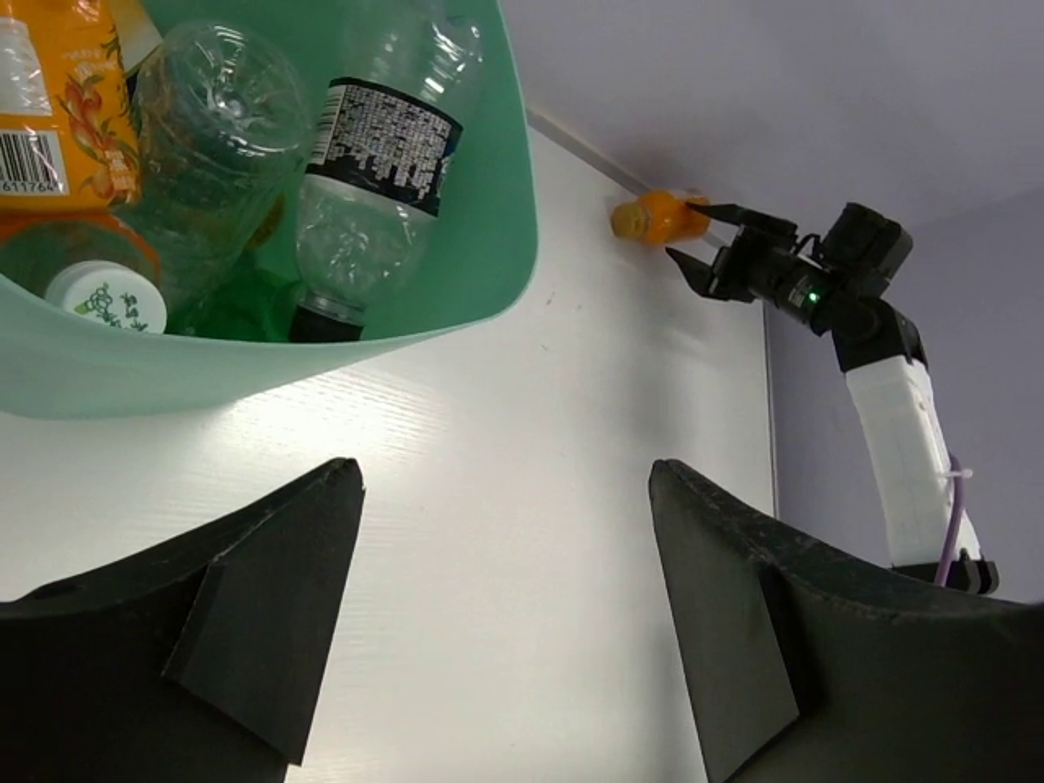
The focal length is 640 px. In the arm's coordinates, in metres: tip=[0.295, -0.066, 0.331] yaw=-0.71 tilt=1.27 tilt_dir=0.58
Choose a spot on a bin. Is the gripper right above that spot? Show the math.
Bin: pixel (70, 367)
Going straight down, the gripper lands at: (157, 537)
Error right in the image ≈ -0.075 m
Error up in the image ≈ 0.043 m
Image right, in the arm's axes = (cos(yaw), sin(yaw)) = (cos(-0.71), sin(-0.71)) = (0.758, -0.652)
Image up, in the arm's axes = (-sin(yaw), cos(yaw)) = (0.652, 0.758)
Move = error right × image right + error up × image up = -0.075 × (0.758, -0.652) + 0.043 × (0.652, 0.758) = (-0.029, 0.081) m
New position = tip + move = (0.295, -0.066) + (-0.029, 0.081) = (0.266, 0.015) m
Distance to move = √((-0.029)² + 0.081²) = 0.086 m
Lined up (within 0.02 m)? 0.086 ≥ 0.02, so no
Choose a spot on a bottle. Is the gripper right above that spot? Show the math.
Bottle: pixel (403, 97)
Going straight down, the gripper lands at: (157, 537)
Error right in the image ≈ 0.011 m
Error up in the image ≈ 0.162 m
Image right, in the arm's axes = (cos(yaw), sin(yaw)) = (cos(-0.71), sin(-0.71)) = (0.758, -0.652)
Image up, in the arm's axes = (-sin(yaw), cos(yaw)) = (0.652, 0.758)
Move = error right × image right + error up × image up = 0.011 × (0.758, -0.652) + 0.162 × (0.652, 0.758) = (0.114, 0.116) m
New position = tip + move = (0.295, -0.066) + (0.114, 0.116) = (0.409, 0.050) m
Distance to move = √(0.114² + 0.116²) = 0.163 m
Lined up (within 0.02 m)? 0.163 ≥ 0.02, so no
